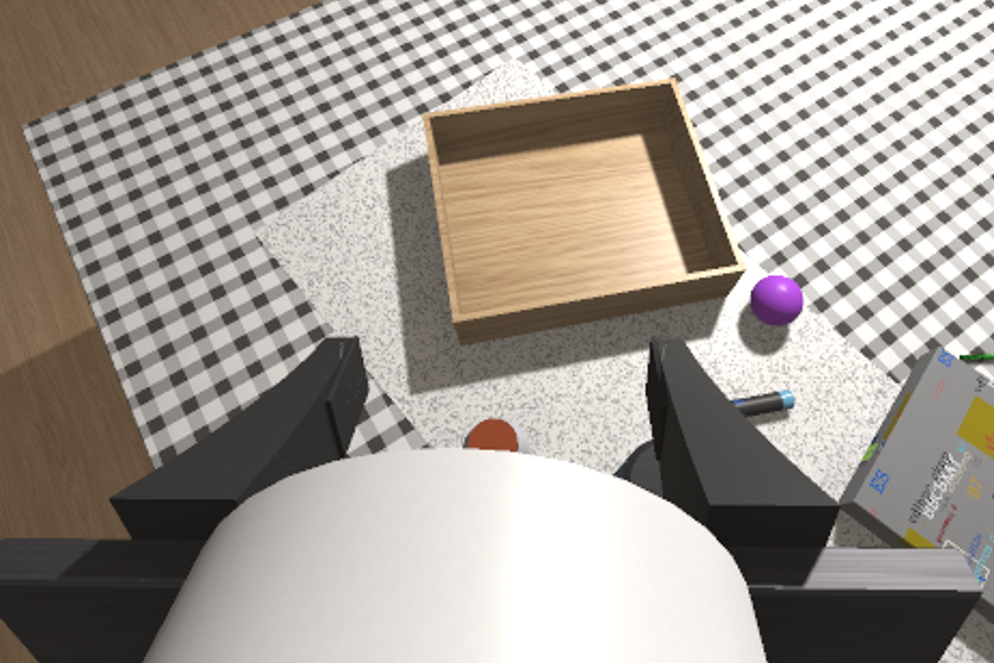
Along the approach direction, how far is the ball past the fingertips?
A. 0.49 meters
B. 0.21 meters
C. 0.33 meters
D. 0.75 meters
C.
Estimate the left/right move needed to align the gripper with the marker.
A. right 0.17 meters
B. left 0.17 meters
A.
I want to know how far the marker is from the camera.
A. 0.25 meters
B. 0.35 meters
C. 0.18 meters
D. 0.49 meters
D.
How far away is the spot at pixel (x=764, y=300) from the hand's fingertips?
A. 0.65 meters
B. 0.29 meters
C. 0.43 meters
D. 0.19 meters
C.
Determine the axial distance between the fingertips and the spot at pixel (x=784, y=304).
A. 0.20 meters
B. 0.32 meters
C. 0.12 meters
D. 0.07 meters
B.
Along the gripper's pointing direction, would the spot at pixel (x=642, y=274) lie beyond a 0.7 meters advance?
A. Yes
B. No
B.
